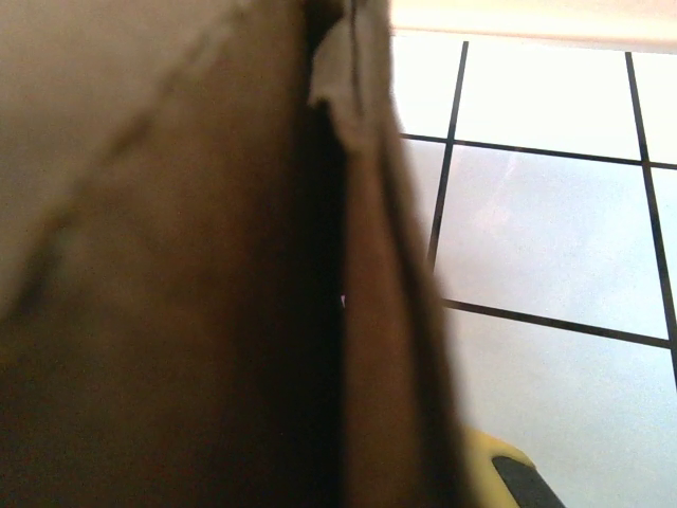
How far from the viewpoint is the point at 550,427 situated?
153 millimetres

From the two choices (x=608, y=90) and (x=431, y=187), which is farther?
(x=608, y=90)

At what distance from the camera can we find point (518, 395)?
0.526ft

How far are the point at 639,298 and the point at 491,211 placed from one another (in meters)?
0.07

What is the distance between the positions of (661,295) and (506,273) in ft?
0.21

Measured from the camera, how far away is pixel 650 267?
0.602 ft

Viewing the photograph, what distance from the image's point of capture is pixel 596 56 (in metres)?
0.26

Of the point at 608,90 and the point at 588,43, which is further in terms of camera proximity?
the point at 588,43

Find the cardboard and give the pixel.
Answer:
(212, 264)

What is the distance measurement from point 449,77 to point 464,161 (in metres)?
0.07

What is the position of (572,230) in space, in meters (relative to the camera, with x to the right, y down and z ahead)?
(0.111, -0.013, 0.197)

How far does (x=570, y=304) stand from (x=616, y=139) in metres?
0.11

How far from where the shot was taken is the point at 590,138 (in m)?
0.23

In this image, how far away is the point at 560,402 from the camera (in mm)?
158

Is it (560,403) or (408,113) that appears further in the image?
(408,113)

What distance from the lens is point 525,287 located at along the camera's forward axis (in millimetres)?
184

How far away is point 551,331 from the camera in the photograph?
0.17m

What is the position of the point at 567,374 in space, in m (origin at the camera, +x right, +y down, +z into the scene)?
(0.090, 0.045, 0.163)
